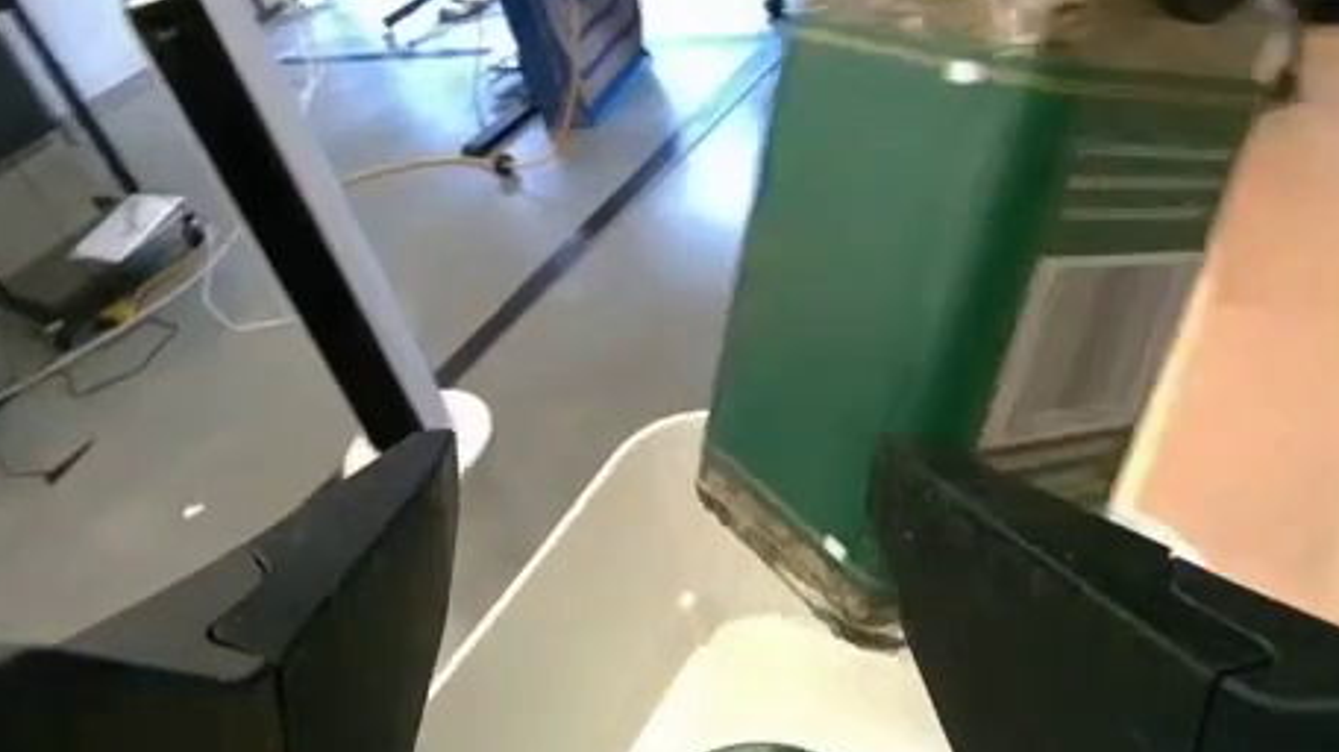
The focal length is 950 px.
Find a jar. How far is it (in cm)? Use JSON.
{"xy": [1011, 116], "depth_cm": 9.3}
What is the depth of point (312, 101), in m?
3.804
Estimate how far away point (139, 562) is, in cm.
182.3
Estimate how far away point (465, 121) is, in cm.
316.2
